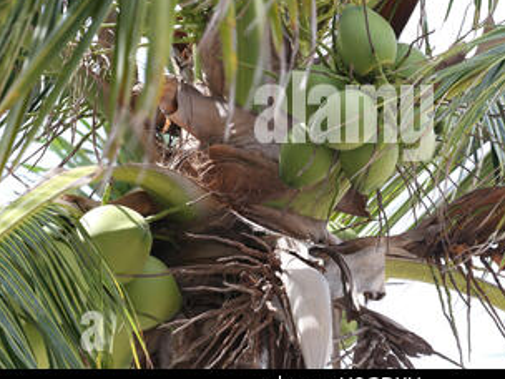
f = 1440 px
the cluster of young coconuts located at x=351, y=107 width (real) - 0.4m.
